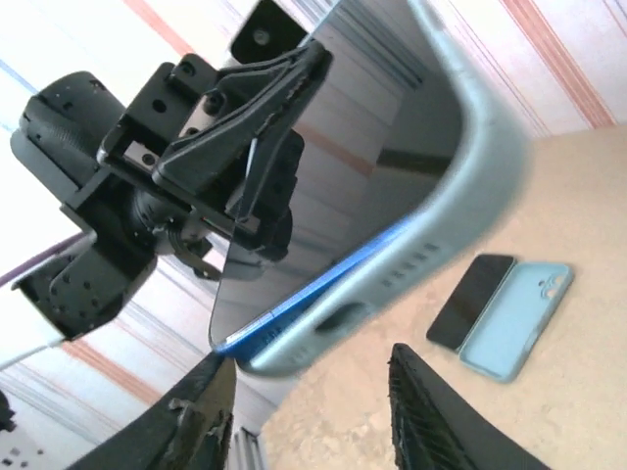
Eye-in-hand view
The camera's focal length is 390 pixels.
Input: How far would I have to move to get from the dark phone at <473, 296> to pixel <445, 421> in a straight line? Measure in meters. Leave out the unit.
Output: 0.482
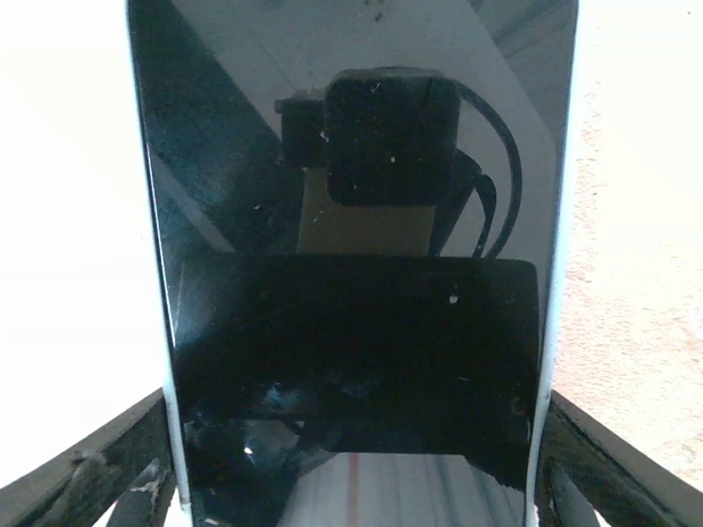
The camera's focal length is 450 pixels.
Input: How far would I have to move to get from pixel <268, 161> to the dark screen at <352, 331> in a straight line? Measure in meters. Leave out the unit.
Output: 0.033
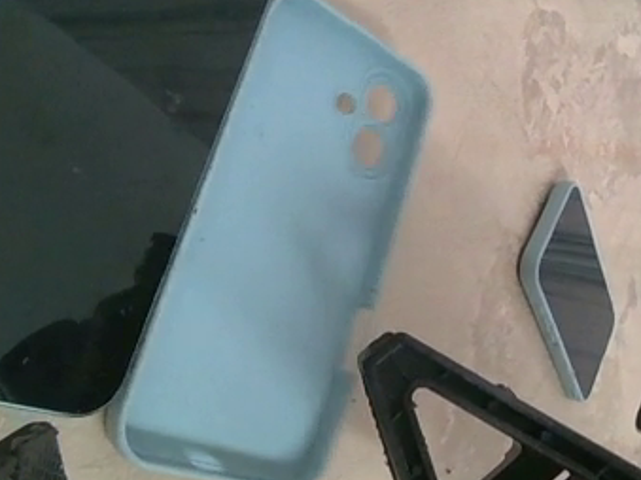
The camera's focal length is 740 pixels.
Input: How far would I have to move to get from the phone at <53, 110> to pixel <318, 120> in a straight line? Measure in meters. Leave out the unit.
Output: 0.102
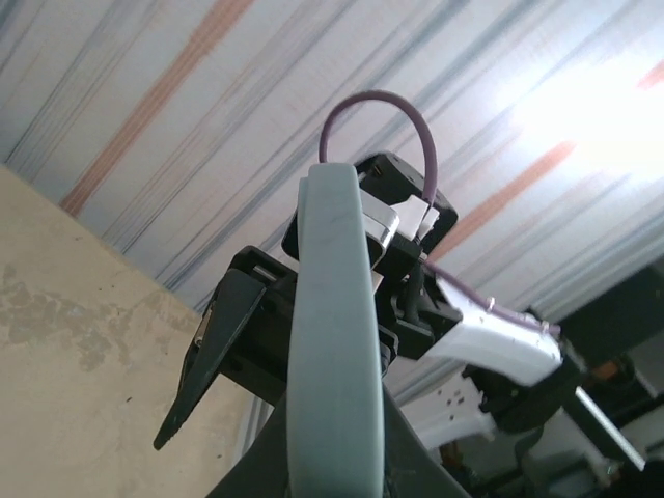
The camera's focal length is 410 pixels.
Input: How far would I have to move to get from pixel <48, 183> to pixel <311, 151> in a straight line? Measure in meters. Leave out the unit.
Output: 0.460
